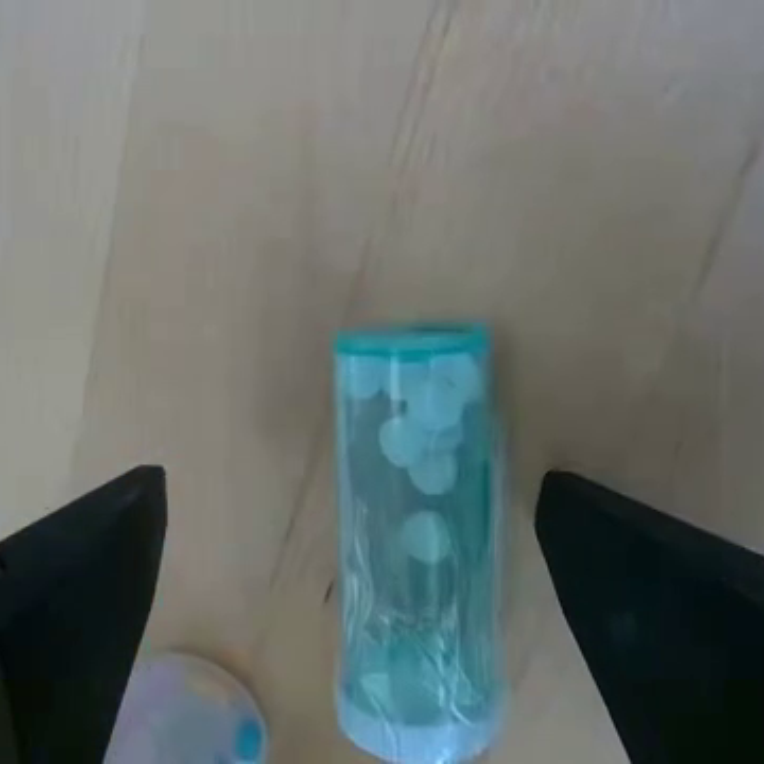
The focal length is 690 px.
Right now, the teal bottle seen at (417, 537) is 17 millimetres from the gripper tips.
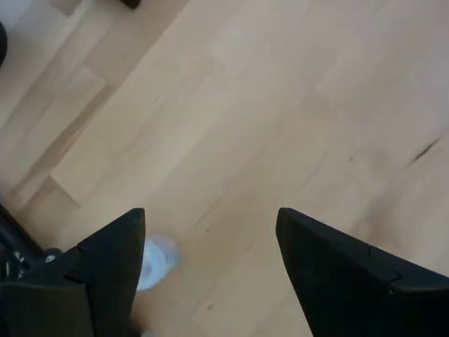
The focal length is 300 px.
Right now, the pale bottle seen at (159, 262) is 120 millimetres from the gripper tips.
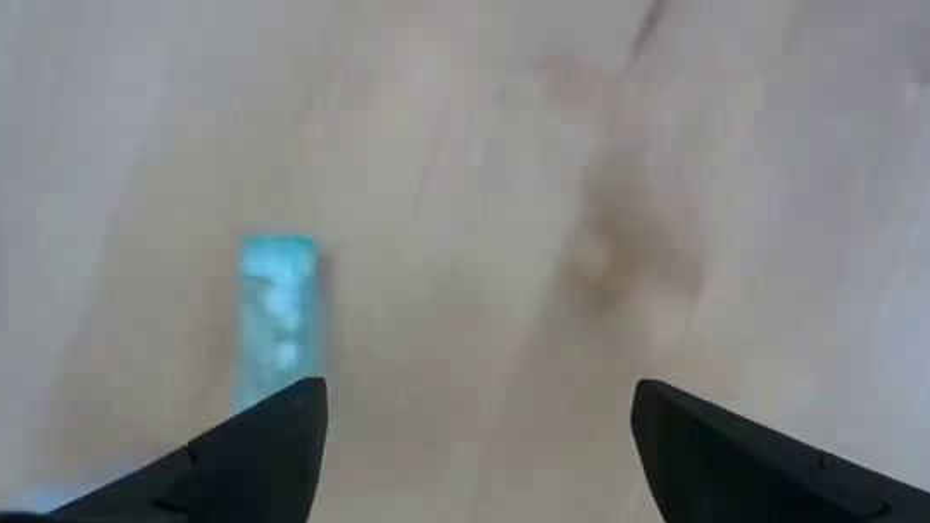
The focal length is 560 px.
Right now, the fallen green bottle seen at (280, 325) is 93 millimetres from the gripper tips.
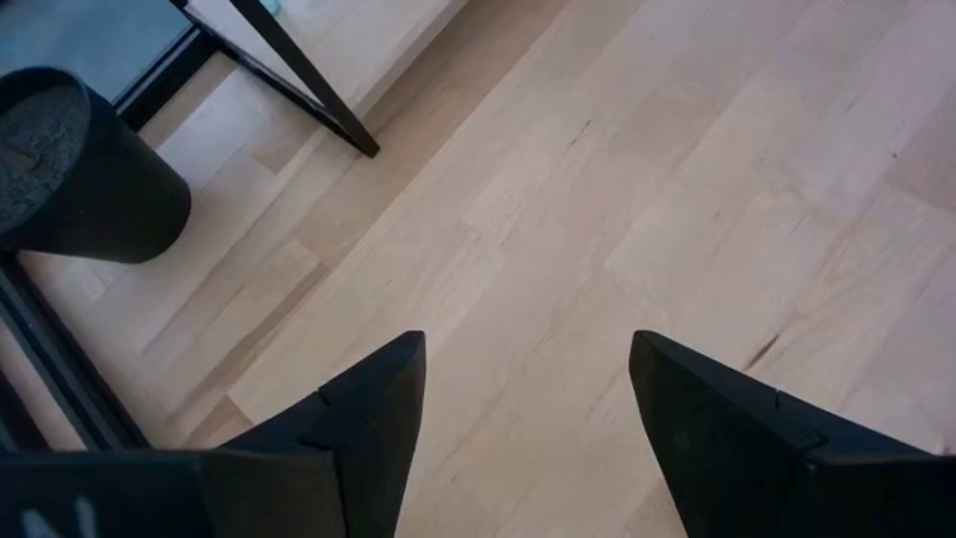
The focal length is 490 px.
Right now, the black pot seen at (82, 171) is 311 millimetres from the gripper tips.
